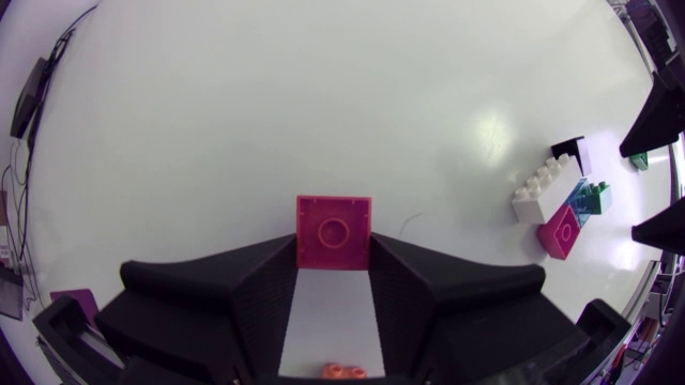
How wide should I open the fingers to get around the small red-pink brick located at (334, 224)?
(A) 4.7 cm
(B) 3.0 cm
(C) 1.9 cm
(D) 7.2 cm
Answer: B
